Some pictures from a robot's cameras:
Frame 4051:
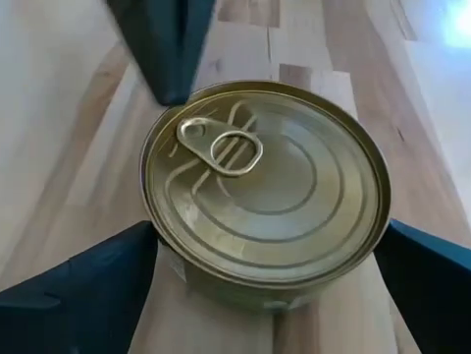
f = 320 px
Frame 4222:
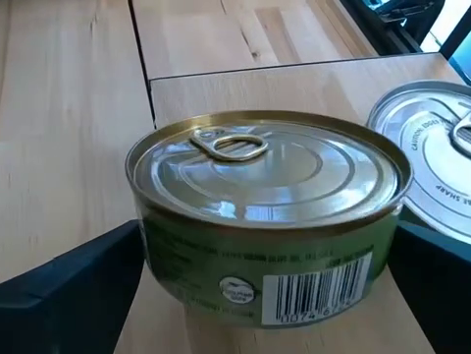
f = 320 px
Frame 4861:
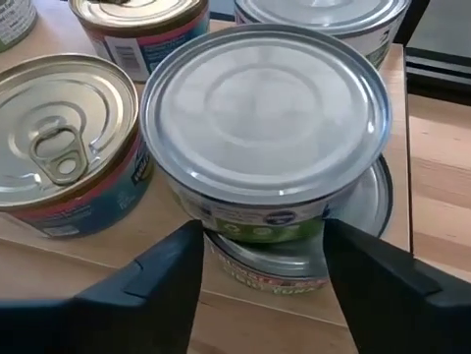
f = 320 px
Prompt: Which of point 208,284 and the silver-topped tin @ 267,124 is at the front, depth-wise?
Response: Pretty sure it's the silver-topped tin @ 267,124.

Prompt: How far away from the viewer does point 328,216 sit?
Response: Close to 4.2 inches.

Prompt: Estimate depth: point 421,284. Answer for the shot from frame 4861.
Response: Approximately 2.4 inches.

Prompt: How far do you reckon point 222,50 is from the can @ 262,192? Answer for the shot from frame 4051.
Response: Approximately 5.2 inches.

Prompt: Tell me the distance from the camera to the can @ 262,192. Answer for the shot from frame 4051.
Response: It's about 3.9 inches away.

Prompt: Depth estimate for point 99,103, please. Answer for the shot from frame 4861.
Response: 6.3 inches or so.

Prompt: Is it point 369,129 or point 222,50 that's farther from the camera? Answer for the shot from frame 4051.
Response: My answer is point 222,50.

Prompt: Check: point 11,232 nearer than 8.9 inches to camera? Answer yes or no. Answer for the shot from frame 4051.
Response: Yes

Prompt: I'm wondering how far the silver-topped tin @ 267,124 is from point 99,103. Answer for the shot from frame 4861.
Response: That's roughly 3.9 inches.

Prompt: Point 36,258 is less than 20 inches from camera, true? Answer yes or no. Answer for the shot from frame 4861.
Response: Yes

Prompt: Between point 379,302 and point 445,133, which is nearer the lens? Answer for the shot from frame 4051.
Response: Point 379,302 is in front.

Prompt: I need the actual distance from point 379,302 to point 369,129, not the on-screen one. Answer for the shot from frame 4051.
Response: Just about 3.5 inches.

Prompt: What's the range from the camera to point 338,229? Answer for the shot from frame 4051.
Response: The depth is 3.7 inches.

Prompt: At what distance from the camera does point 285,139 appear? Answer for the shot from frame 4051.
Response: Estimated at 4.4 inches.

